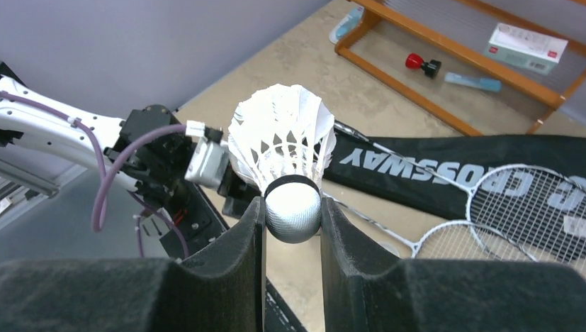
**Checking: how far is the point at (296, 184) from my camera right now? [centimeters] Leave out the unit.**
13.6

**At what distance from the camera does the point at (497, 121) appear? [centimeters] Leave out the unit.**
66.7

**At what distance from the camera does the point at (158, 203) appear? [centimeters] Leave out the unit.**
59.2

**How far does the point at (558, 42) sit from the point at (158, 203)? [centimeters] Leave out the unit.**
76.8

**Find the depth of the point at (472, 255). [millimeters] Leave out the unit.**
556

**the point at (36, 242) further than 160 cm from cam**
No.

